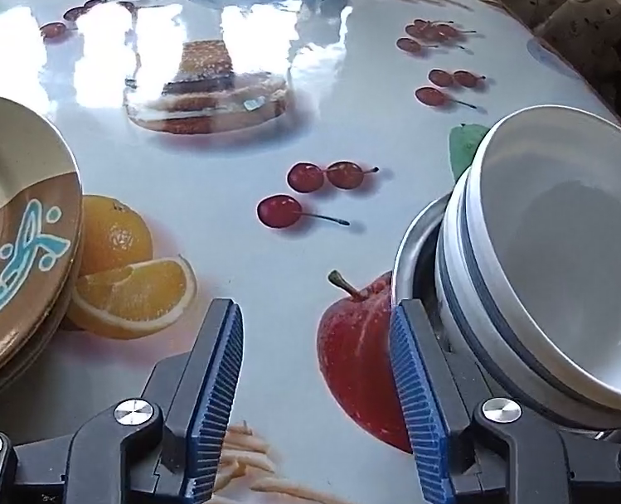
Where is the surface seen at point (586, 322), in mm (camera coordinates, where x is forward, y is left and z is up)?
(171, -103, -29)

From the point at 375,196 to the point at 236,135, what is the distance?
0.076 meters

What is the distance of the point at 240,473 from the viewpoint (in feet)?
0.540

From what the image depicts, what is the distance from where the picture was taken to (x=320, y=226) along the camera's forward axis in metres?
0.230

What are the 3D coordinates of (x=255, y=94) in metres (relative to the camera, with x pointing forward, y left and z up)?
(0.272, 0.031, 0.087)

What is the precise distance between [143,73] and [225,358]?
21.6 cm

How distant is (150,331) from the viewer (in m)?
0.186

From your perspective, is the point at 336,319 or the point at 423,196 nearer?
the point at 336,319

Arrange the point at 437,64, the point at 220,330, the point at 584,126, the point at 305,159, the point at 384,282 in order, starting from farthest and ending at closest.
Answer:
1. the point at 437,64
2. the point at 305,159
3. the point at 384,282
4. the point at 584,126
5. the point at 220,330

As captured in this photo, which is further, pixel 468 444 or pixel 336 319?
pixel 336 319

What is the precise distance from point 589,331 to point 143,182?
0.198 meters

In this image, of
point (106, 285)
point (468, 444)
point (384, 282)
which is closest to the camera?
point (468, 444)

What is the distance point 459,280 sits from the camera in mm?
136

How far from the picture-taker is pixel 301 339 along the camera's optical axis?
7.79 inches

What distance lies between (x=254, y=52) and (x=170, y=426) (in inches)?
10.33

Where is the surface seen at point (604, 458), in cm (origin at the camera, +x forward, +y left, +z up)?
(6.8, -4.7, -3.5)

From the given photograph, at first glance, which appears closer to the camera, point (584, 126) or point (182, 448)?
point (182, 448)

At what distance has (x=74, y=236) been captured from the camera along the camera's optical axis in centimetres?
16.3

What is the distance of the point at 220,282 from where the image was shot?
205 millimetres

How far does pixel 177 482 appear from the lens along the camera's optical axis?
73 mm

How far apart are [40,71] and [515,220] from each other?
257 millimetres

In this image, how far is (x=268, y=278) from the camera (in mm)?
210

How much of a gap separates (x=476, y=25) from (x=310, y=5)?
0.143 metres
